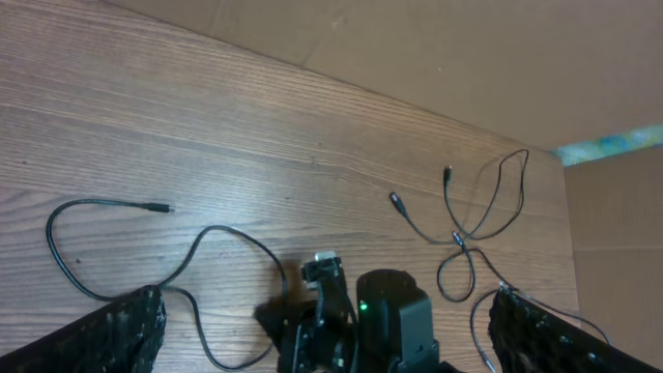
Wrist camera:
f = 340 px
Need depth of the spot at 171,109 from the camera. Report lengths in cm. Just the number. 44.7
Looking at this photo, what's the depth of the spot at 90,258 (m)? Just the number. 0.376
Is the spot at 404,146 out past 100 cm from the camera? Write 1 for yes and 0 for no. 0
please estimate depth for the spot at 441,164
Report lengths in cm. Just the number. 66.4
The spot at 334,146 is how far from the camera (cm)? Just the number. 55.5
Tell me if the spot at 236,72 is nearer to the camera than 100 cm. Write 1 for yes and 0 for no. 1
